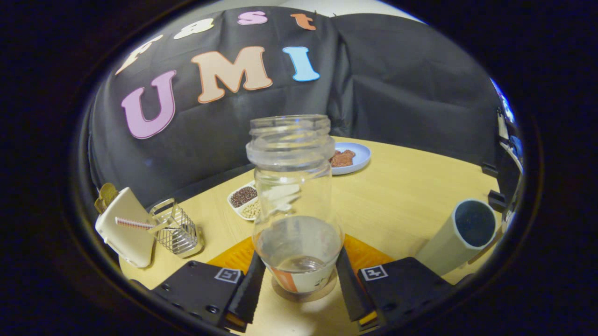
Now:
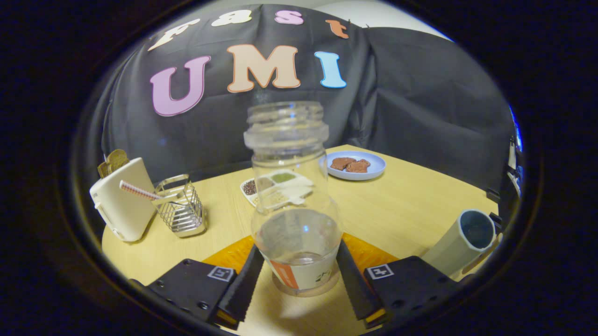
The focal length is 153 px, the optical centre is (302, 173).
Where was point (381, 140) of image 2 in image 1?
[364, 125]
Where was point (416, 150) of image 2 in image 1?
[401, 132]
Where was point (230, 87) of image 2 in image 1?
[200, 98]
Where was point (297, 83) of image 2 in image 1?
[269, 82]
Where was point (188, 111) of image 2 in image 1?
[163, 130]
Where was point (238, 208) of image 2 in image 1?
[229, 222]
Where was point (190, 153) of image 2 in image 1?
[175, 170]
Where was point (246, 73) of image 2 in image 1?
[214, 81]
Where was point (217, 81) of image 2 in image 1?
[186, 94]
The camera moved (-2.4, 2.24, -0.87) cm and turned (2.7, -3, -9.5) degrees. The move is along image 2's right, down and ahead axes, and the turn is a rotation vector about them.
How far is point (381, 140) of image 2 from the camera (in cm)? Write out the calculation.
Same point in image 1: (364, 125)
Lens distortion: too large to triangulate
Depth ≈ 98.6 cm
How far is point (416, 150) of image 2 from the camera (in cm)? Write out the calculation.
Same point in image 1: (401, 132)
Lens distortion: too large to triangulate
Depth ≈ 77.1 cm
